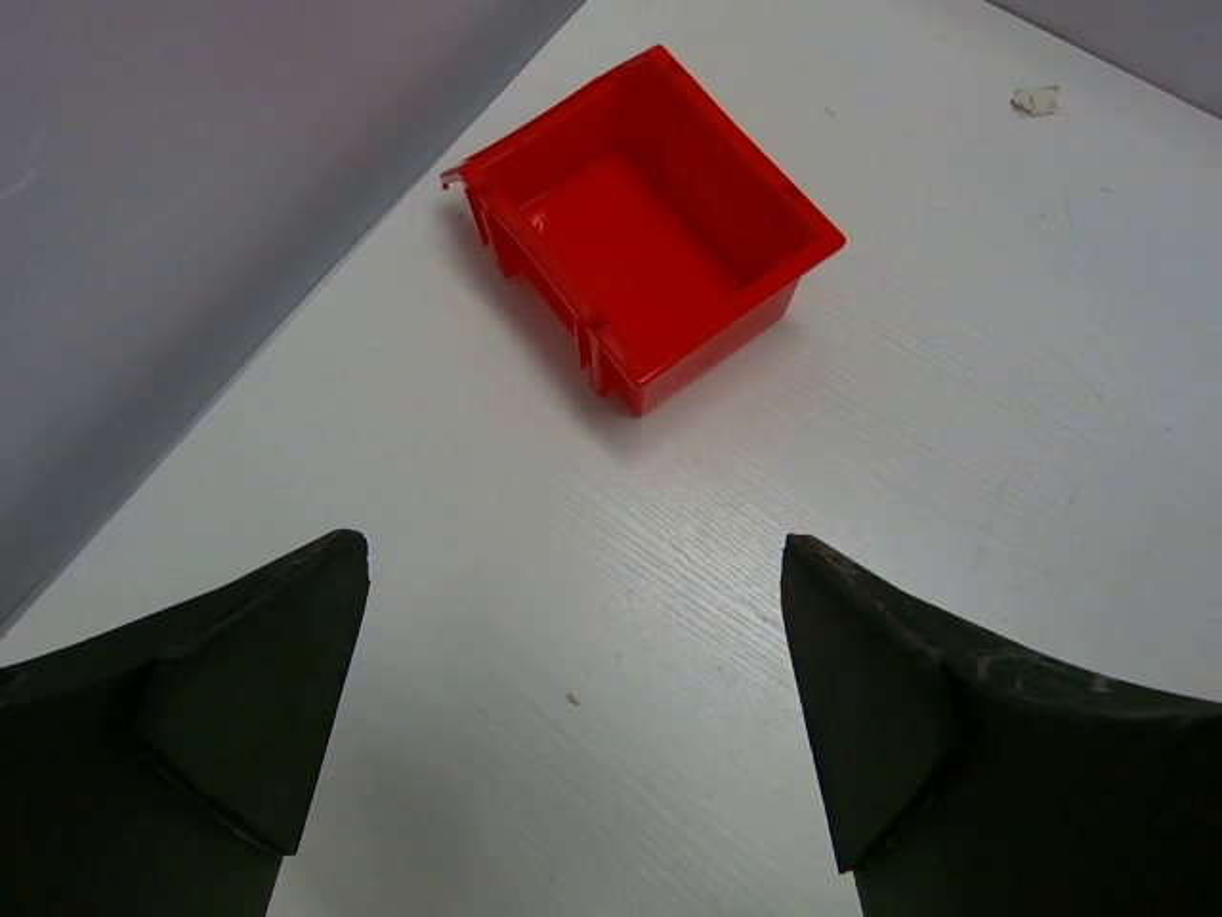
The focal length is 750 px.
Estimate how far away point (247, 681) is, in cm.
10.1
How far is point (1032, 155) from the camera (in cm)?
43.5
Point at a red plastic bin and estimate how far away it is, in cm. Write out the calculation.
Position in the image: (659, 234)
Edge pixels: (557, 106), (741, 342)
Size in pixels = sqrt((741 - 557)^2 + (342 - 106)^2) = 299 px
Actual size: about 16.3 cm
Depth = focal length * actual size / size in pixels = 750 * 16.3 / 299 = 40.9 cm
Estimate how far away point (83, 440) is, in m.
0.401
